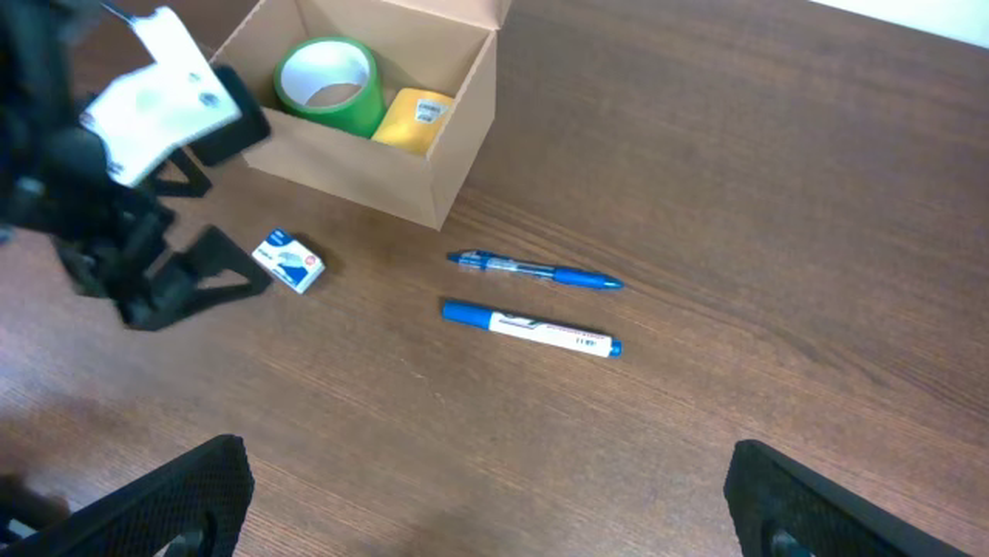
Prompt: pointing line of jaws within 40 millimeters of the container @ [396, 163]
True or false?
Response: false

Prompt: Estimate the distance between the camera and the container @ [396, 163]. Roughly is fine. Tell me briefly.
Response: Somewhere near 364 millimeters.

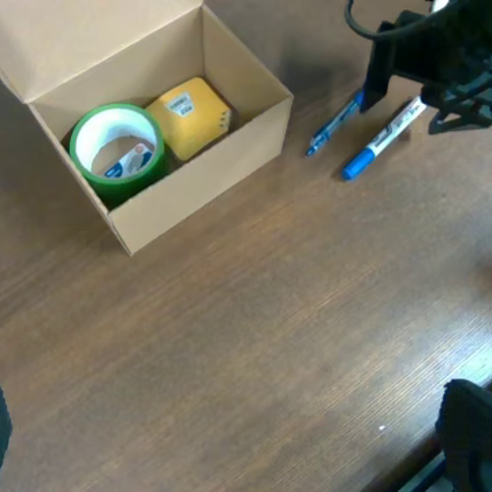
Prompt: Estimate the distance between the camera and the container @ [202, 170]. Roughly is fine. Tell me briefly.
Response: Somewhere near 384 millimeters.

